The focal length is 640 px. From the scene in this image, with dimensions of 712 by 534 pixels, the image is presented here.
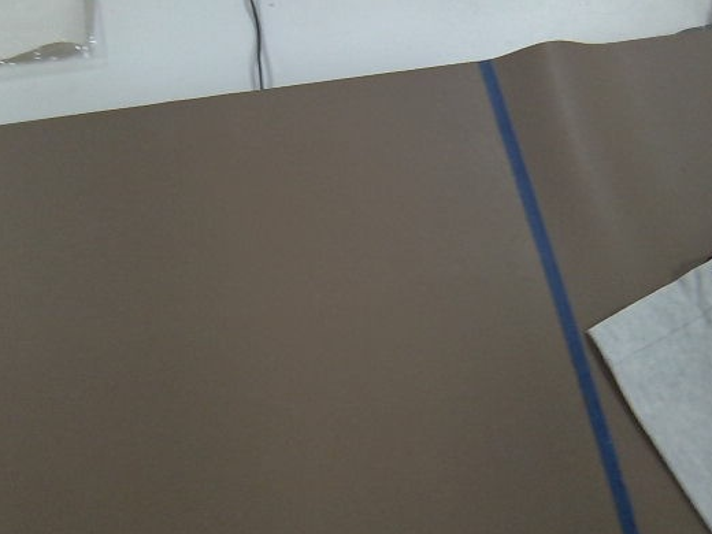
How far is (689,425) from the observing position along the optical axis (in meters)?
0.321

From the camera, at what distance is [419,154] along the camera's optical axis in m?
0.371

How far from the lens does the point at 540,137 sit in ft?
1.248

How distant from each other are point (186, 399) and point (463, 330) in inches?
5.64

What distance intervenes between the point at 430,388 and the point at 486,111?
0.586 ft

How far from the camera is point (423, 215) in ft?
1.164

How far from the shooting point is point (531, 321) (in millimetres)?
338

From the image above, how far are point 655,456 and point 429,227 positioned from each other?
16.5 centimetres

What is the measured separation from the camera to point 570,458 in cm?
31.2

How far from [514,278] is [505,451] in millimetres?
93

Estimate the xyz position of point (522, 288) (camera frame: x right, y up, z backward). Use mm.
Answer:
(90, -12, -345)

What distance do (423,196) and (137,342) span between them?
0.564 ft

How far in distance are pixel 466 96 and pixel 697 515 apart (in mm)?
262

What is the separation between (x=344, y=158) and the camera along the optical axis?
364 mm

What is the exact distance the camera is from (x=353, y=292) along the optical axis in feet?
1.088

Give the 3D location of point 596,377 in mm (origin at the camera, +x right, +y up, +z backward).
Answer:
(126, -58, -334)

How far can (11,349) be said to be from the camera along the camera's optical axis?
30.9cm

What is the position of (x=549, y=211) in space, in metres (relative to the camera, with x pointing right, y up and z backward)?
(0.111, 0.032, -0.366)
